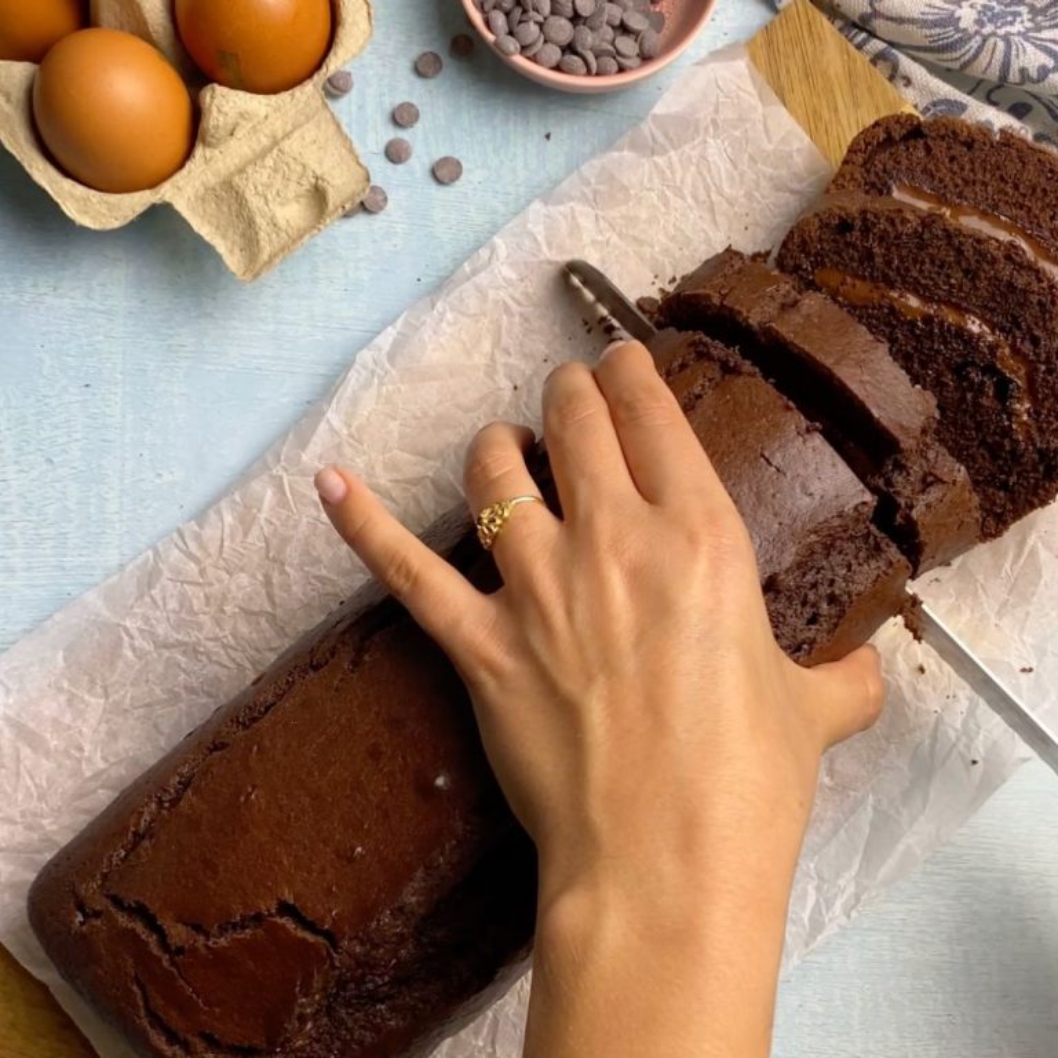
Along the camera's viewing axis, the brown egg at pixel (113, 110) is 51cm out.
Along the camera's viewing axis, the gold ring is 45cm out.
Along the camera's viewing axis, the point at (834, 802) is 56cm out.
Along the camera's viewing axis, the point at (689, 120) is 59cm out.
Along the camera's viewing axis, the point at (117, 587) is 55cm out.
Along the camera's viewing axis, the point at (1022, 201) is 54cm out.
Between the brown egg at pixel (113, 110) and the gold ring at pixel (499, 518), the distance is 18cm.
